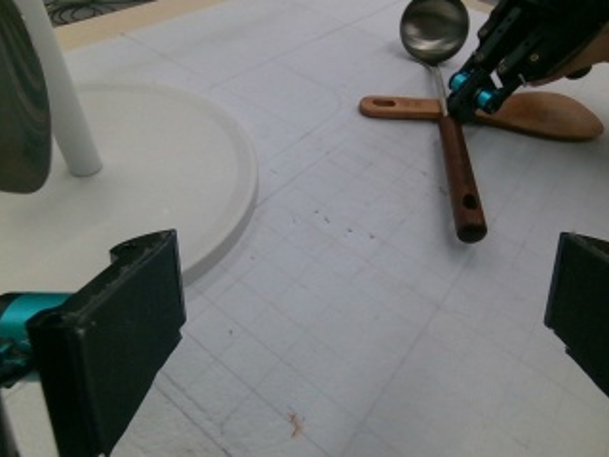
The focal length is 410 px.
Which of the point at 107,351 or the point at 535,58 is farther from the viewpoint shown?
the point at 535,58

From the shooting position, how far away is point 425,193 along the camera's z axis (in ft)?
0.95

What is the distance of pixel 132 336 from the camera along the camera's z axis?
72 mm

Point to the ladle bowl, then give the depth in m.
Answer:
(434, 29), 0.411 m

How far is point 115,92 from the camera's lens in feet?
1.05

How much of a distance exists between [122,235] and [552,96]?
399 mm

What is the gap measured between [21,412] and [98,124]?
18.9 centimetres

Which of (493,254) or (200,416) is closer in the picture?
(200,416)

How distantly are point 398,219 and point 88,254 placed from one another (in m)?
0.18

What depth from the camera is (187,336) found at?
0.671ft

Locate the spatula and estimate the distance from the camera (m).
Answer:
(549, 115), 0.365 m

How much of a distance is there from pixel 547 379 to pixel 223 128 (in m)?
0.26

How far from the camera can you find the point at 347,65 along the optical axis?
1.335 feet

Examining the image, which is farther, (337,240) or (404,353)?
(337,240)

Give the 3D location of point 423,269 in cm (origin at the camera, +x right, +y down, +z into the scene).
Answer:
(7.1, 2.4, 24.4)

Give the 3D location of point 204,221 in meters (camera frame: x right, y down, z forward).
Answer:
(-0.057, -0.004, 0.241)

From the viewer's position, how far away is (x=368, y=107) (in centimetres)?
34.3

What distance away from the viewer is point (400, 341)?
21.1 centimetres

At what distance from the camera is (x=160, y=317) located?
8.3 cm
